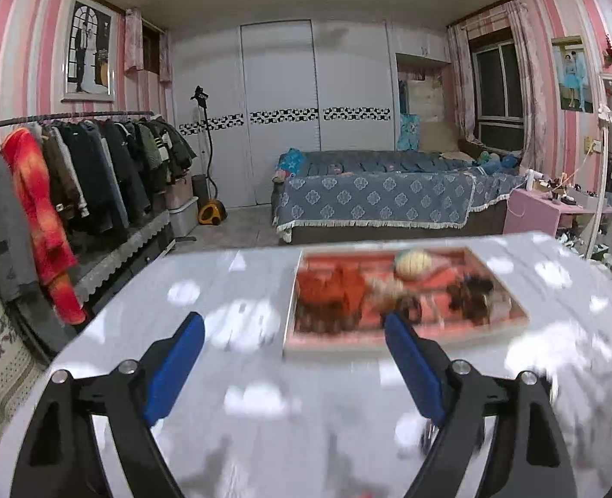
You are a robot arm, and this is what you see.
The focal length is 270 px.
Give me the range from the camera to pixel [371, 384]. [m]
0.252

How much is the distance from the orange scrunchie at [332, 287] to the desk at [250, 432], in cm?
20.0

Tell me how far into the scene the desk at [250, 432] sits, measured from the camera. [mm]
203

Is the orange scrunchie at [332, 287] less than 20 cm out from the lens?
No.

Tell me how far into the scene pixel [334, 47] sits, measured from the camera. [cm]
265.4

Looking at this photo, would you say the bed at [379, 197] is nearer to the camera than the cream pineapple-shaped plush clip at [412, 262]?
No.

